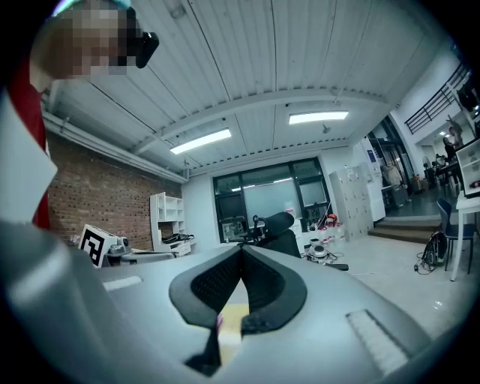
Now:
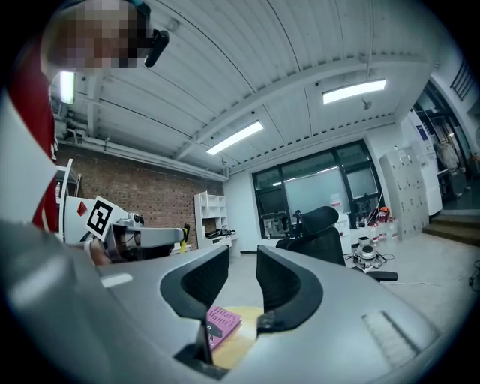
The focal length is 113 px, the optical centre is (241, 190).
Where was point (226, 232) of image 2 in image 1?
[184, 237]
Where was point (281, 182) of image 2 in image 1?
[240, 188]
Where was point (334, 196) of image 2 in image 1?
[288, 204]
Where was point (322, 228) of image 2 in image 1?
[281, 230]
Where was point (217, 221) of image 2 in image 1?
[173, 225]
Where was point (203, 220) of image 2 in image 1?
[159, 223]
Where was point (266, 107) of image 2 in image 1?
[237, 117]
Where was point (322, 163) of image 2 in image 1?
[278, 174]
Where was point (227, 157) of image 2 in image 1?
[190, 158]
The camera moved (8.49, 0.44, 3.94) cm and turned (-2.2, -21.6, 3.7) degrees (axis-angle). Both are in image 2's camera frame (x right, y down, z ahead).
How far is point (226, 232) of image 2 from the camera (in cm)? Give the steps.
In image 1: (184, 237)
Lens distortion: too large to triangulate
Depth by eye: about 286.5 cm
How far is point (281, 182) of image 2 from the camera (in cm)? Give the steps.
In image 1: (240, 188)
Lens distortion: small
Without the rotation = (240, 188) rotated by (2.2, 21.6, -3.7) degrees = (284, 182)
Shift in x = 284 - 281 = 3 px, too small to triangulate
Depth by eye: about 322.9 cm
